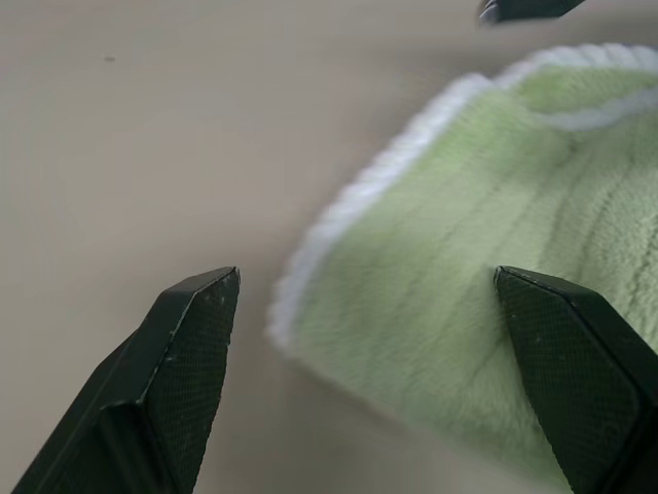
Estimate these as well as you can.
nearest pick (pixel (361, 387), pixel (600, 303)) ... pixel (600, 303)
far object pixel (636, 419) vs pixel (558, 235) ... pixel (558, 235)
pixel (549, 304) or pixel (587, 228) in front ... pixel (549, 304)
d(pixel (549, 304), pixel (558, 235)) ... 39 millimeters
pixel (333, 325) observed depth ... 108 millimeters
